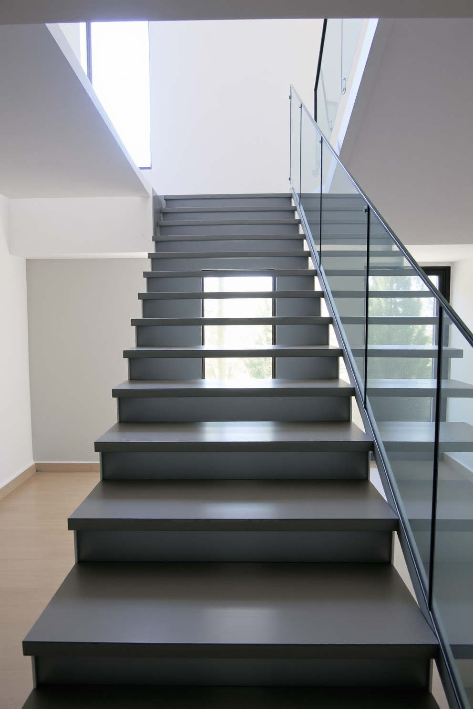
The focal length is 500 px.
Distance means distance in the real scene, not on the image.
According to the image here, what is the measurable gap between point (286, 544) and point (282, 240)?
2.73 m

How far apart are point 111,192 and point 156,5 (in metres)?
2.92

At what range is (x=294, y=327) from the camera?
10.5 feet

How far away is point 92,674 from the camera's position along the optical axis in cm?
152

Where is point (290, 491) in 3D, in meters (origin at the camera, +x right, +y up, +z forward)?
(0.22, -0.56, 2.06)

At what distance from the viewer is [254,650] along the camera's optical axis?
1.44 meters

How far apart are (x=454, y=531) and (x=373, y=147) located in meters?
3.02

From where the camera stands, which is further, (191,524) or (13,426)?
(13,426)

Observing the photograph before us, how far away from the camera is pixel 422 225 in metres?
5.03

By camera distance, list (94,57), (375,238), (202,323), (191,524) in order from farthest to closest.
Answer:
(94,57) → (202,323) → (375,238) → (191,524)

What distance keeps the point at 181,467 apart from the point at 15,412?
3.97 m

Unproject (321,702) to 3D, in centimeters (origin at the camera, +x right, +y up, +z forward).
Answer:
(25, -101, 146)

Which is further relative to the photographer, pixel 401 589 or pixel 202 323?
pixel 202 323

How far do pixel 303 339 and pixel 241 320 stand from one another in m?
0.44

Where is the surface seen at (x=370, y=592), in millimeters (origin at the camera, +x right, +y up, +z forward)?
(445, -794, 1665)

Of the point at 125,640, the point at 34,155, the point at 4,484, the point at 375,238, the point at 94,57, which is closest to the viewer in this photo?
the point at 125,640

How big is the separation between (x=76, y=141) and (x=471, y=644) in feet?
11.4

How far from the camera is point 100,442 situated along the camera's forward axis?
214 cm

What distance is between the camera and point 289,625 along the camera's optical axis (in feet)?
4.96

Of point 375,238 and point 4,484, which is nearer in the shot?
point 375,238

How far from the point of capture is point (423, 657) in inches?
56.7

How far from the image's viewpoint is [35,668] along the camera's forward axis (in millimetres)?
1506

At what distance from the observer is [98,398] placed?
5.99 metres
